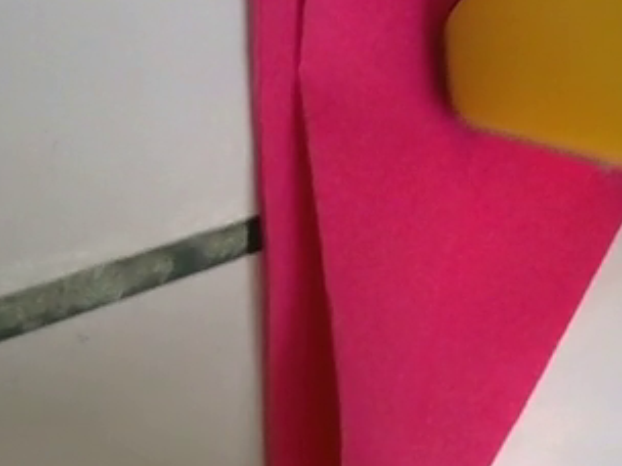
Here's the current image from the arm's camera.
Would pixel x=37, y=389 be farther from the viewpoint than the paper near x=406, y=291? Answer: Nope
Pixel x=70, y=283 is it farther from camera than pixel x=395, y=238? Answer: Nope
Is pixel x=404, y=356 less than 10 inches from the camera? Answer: Yep
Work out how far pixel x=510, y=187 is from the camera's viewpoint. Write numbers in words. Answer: Five inches
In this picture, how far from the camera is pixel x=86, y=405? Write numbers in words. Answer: Three inches
